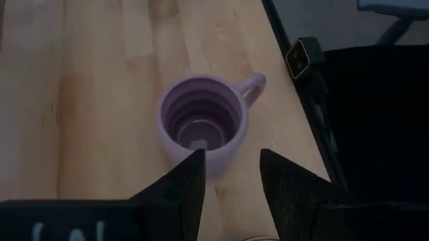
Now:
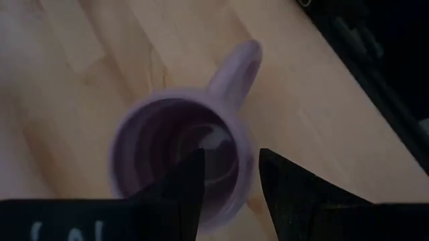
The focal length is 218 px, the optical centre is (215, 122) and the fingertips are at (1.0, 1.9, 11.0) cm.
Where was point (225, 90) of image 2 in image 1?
[244, 90]
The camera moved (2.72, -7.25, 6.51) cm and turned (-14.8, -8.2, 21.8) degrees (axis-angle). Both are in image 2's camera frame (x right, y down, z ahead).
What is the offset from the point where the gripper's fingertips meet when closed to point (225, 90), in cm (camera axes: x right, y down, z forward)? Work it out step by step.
Match in image 1: (244, 90)
Lens distortion: small
Without the rotation = (244, 90) rotated by (14.8, 8.2, -21.8) degrees = (253, 12)
Disparity in y = 12 - 90 = -78 px
Pixels from centre = 12 - 122 = -110 px
Depth = (focal length * move down - pixels from centre * move ahead) / disparity = (218 * (-7.25) - (-110) * 6.51) / (-78) = (-1580.5 - (-716.1)) / (-78) = -864.4 / (-78) = 11.1 cm
Right of the camera = (x - centre x) * depth / focal length = (225 - 215) * 11.1 / 218 = 0.5 cm
Down from the camera = (y - centre y) * depth / focal length = (90 - 122) * 11.1 / 218 = -1.6 cm
Offset = (right, down, depth) - fingertips = (0.5, -1.6, 11.1) - (1.0, 1.9, 11.0) = (-0.5, -3.5, 0.1) cm
Between the fingers? no
